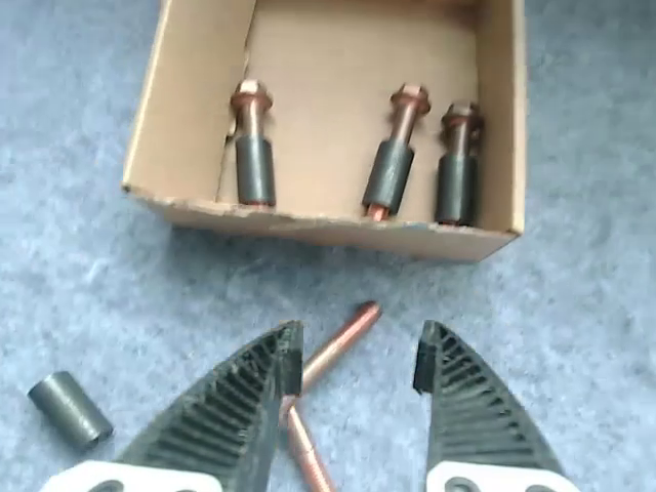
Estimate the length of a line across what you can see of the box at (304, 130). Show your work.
Actual span ≈ 15.5 cm
Edge pixels: (133, 130), (525, 130)
Span in the image = 525 - 133 = 392 px
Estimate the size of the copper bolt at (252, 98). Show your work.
Actual span ≈ 2.6 cm
Edge pixels: (242, 131), (258, 81)
Span in the image = sqrt((258 - 242)^2 + (131 - 81)^2) = 52 px
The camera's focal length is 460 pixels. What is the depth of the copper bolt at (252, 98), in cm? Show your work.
Distance = focal length * actual span / span in the image = 460 * 2.6 / 52 = 23.0 cm
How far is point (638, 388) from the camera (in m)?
0.209
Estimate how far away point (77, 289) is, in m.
0.218
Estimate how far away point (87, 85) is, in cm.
24.7
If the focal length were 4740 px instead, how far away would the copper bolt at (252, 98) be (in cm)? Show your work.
Distance = focal length * actual span / span in the image = 4740 * 2.6 / 52 = 237.0 cm
